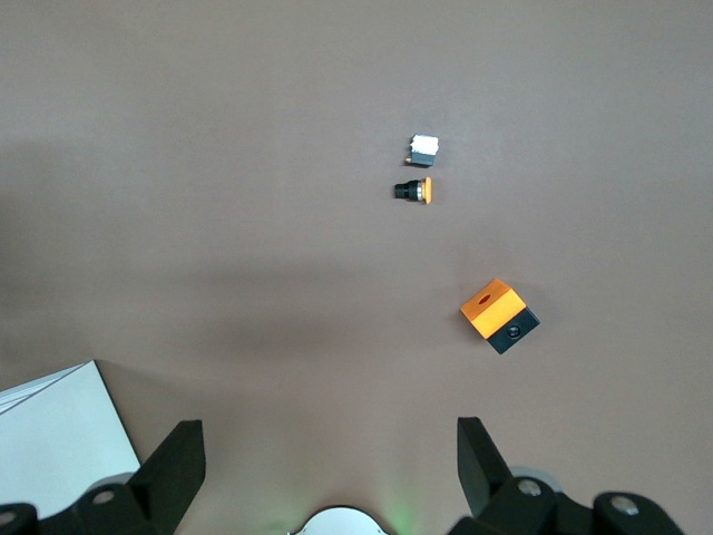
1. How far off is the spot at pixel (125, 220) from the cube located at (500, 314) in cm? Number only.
56.7
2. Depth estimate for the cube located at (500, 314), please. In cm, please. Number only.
58.1
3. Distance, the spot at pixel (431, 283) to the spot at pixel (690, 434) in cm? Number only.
48.7
